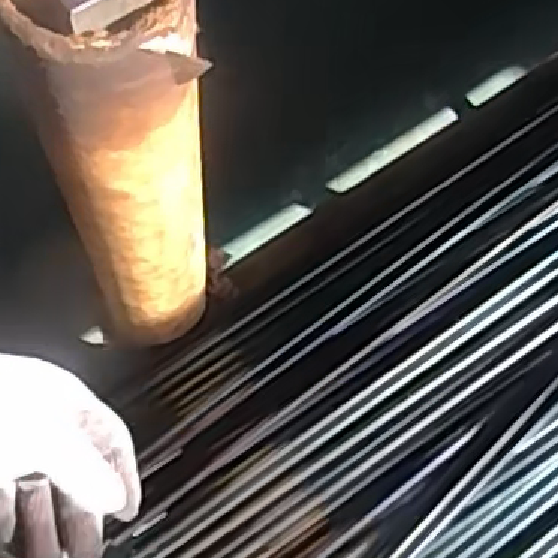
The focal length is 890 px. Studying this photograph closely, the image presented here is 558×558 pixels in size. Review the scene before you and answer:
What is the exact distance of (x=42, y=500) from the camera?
0.548m

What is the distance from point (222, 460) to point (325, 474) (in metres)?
0.088

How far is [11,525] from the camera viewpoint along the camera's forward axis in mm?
554

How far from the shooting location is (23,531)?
551 mm

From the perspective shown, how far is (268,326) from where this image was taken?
0.788m

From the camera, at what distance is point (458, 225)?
82.1 centimetres

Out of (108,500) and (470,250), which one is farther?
(470,250)

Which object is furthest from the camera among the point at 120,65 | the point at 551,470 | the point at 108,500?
the point at 551,470

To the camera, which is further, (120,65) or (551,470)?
(551,470)

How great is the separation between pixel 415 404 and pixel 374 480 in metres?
0.074

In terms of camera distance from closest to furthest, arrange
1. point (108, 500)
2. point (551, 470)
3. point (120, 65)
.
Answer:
1. point (120, 65)
2. point (108, 500)
3. point (551, 470)

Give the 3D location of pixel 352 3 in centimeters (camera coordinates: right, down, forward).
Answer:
(16.8, -62.9, 199.0)

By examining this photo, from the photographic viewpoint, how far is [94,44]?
345 mm

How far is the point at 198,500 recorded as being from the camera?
29.54 inches

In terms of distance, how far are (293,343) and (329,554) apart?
6.90 inches

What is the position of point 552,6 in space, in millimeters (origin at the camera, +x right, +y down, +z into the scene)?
(608, -604, 1930)

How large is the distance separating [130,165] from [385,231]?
1.385 ft

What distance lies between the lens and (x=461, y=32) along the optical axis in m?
1.989

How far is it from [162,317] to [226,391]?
0.093 metres

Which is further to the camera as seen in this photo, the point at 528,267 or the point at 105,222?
the point at 528,267

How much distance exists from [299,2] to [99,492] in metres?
1.683

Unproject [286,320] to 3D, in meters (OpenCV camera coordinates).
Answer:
(0.007, 0.037, 0.788)

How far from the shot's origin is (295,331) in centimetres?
78.6
